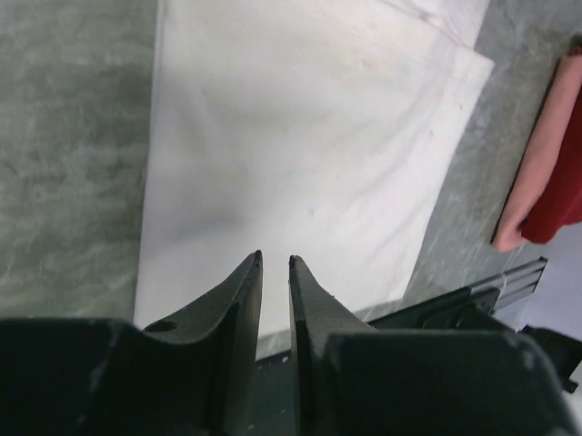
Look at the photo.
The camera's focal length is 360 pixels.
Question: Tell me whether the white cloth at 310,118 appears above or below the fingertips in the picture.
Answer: above

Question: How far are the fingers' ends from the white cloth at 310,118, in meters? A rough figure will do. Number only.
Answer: 0.11

